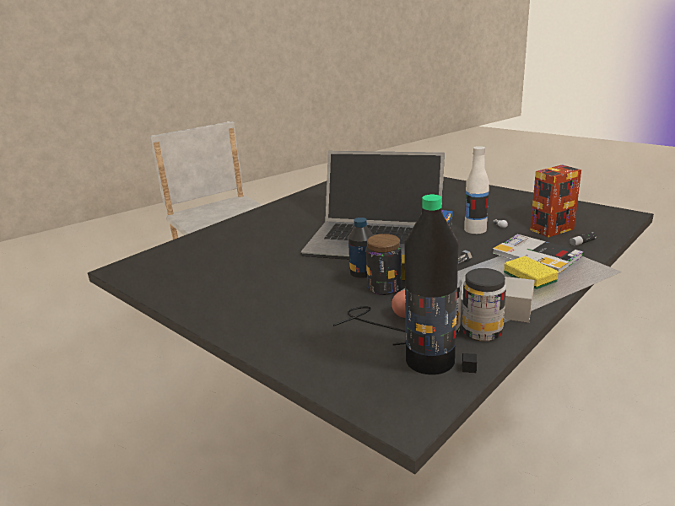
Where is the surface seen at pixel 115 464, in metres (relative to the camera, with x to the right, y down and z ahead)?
(-0.748, 0.711, 1.851)

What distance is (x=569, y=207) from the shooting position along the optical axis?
4.759ft

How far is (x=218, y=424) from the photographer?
199.6 cm

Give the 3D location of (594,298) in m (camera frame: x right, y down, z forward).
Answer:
(1.230, 0.216, 2.634)

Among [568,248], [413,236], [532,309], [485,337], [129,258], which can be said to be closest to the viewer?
[413,236]

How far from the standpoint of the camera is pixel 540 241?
1.400 m

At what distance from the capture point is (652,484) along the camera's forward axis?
1644 millimetres

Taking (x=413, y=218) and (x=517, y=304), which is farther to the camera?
(x=413, y=218)

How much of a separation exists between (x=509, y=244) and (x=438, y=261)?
0.599m

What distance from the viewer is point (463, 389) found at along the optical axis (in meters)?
0.921

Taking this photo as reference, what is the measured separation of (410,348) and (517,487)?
97.9 centimetres

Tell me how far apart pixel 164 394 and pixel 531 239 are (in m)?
1.524

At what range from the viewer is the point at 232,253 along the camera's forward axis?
1.485 meters

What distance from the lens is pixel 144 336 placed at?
2.573 m

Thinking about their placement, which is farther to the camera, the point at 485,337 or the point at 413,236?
the point at 485,337

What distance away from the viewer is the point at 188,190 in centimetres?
273.2

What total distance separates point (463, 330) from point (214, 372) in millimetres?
1478

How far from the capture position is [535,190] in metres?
1.450

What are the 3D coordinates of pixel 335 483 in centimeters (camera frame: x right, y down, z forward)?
(-0.7, 72.2, 172.0)

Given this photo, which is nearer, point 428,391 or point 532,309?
point 428,391

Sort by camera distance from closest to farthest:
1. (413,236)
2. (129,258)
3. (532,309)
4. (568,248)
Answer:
(413,236) < (532,309) < (568,248) < (129,258)

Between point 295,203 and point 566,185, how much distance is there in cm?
83.3

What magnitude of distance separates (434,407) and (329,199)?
85.8 centimetres
